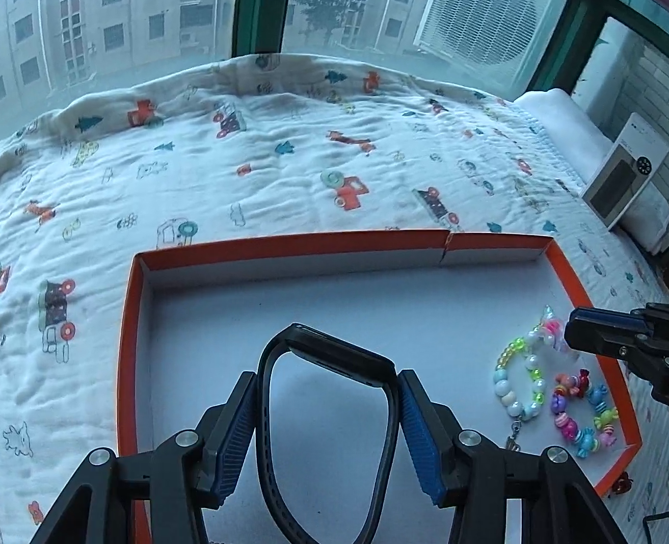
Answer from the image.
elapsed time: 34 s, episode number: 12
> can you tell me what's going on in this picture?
black robot grippers are reaching over a shallow orange-edged box with a black loop and colorful beaded bracelets, set on a patterned cloth by a window.
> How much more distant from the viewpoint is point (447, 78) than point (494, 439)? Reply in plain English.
Behind point (494, 439), at a greater camera distance, sits point (447, 78), by 0.301 m.
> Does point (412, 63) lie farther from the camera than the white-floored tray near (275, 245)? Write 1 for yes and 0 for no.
1
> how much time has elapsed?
34 seconds have elapsed.
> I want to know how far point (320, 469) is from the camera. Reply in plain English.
Seen from the camera, point (320, 469) lies at a depth of 0.121 m.
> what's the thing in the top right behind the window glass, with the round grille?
it looks like an outdoor air conditioner unit.
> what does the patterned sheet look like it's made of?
soft cotton-like fabric
